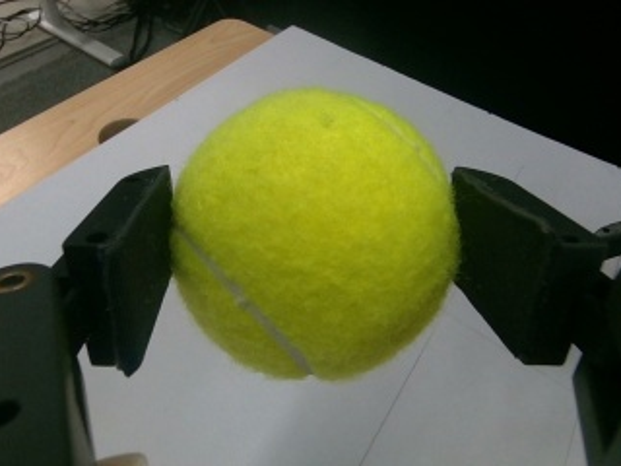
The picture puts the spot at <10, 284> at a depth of 6.9 centimetres.
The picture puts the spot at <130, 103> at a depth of 42.0 centimetres.
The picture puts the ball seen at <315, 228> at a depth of 6.6 centimetres.
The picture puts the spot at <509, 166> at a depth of 39.6 centimetres.
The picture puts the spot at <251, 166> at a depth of 6.8 centimetres.
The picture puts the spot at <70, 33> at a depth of 160.9 centimetres.
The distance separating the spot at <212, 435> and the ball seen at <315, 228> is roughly 20.0 centimetres.
